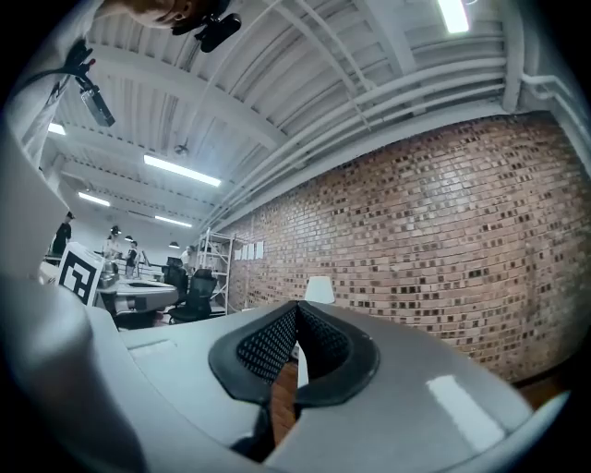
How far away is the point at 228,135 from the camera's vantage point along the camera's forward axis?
66.79 inches

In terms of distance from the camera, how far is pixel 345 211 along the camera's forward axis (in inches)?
54.33

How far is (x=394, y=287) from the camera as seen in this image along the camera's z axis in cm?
92.4

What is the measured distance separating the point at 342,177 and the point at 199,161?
252.4cm

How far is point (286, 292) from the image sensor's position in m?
1.68

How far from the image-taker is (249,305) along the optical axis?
217.2cm

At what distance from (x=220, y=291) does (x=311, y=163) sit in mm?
3131

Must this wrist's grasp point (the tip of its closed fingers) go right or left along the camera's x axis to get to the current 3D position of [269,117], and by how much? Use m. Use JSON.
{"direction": "left", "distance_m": 0.364}

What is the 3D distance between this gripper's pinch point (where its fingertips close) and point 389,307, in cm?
121.4

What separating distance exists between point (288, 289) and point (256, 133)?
1944 millimetres

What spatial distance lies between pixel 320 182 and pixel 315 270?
1079 mm

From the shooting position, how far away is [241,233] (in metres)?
2.96

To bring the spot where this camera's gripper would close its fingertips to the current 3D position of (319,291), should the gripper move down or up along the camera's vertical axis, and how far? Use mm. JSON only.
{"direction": "down", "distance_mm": 339}

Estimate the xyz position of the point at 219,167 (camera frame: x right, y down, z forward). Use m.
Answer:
(-1.517, -1.260, 2.357)

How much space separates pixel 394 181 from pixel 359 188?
1.145 feet

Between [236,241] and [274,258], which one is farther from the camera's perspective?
[236,241]

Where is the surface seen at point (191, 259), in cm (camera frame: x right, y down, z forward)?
(-397.7, 99.8, 445.8)

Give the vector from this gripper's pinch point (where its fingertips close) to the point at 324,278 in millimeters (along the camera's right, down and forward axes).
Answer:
(192, 262, 814)

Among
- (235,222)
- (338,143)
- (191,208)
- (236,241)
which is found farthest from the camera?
(191,208)

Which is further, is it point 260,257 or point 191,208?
point 191,208

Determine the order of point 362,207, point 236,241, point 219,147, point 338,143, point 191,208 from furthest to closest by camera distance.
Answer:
point 191,208 > point 236,241 > point 219,147 > point 338,143 > point 362,207

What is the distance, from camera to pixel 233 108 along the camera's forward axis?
1163 mm

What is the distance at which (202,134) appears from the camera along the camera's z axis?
160.7cm

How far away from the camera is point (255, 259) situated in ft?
7.65

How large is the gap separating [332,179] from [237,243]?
2.41 m

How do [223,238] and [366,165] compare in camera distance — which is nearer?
[366,165]

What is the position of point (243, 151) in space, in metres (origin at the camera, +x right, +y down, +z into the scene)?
(-0.896, -1.332, 2.033)
